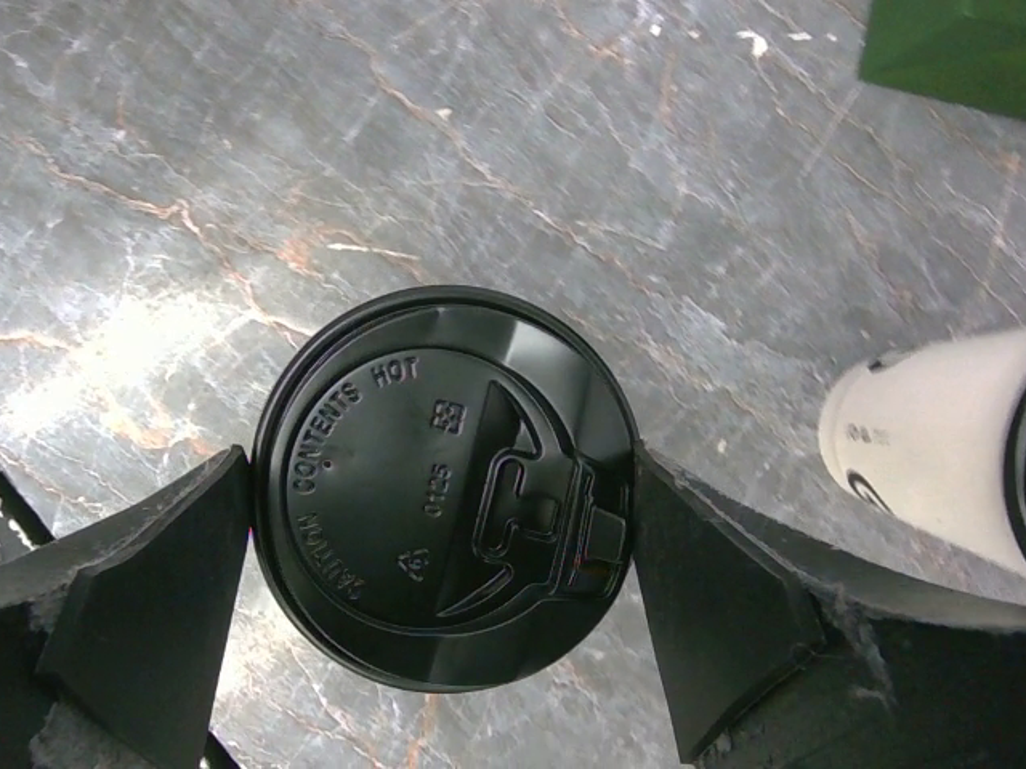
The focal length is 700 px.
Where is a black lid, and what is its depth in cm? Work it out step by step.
Position in the image: (443, 455)
Endpoints: (445, 287), (445, 689)
Size in pixels = 689 − 287 = 402 px
Physical size ≈ 8.4 cm
Distance from the camera = focal length × physical size ÷ size in pixels = 700 × 8.4 ÷ 402 = 14.6 cm
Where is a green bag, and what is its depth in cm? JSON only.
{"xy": [1023, 60], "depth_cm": 24.2}
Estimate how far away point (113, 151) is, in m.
0.25
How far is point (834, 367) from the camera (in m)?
0.28
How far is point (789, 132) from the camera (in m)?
0.27
